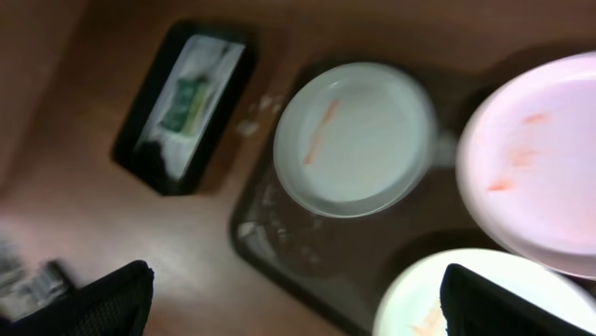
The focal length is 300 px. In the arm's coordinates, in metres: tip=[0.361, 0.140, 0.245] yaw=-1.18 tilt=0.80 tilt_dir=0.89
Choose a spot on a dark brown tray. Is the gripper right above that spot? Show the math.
Dark brown tray: pixel (333, 259)
Where the gripper would land: (403, 255)
Error right in the image ≈ -0.076 m
Error up in the image ≈ -0.006 m
Image right, in the arm's axes = (cos(yaw), sin(yaw)) = (cos(-1.18), sin(-1.18)) = (0.381, -0.925)
Image up, in the arm's axes = (-sin(yaw), cos(yaw)) = (0.925, 0.381)
Move = error right × image right + error up × image up = -0.076 × (0.381, -0.925) + (-0.006) × (0.925, 0.381) = (-0.035, 0.068) m
New position = tip + move = (0.361, 0.140) + (-0.035, 0.068) = (0.326, 0.208) m
Length of the move = √((-0.035)² + 0.068²) = 0.076 m
Lined up (within 0.02 m)? 0.076 ≥ 0.02, so no
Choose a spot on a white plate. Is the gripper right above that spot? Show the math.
White plate: pixel (357, 132)
Where the gripper would land: (403, 255)
Error right in the image ≈ -0.041 m
Error up in the image ≈ 0.141 m
Image right, in the arm's axes = (cos(yaw), sin(yaw)) = (cos(-1.18), sin(-1.18)) = (0.381, -0.925)
Image up, in the arm's axes = (-sin(yaw), cos(yaw)) = (0.925, 0.381)
Move = error right × image right + error up × image up = -0.041 × (0.381, -0.925) + 0.141 × (0.925, 0.381) = (0.115, 0.092) m
New position = tip + move = (0.361, 0.140) + (0.115, 0.092) = (0.476, 0.232) m
Length of the move = √(0.115² + 0.092²) = 0.147 m
Lined up (within 0.02 m)? 0.147 ≥ 0.02, so no
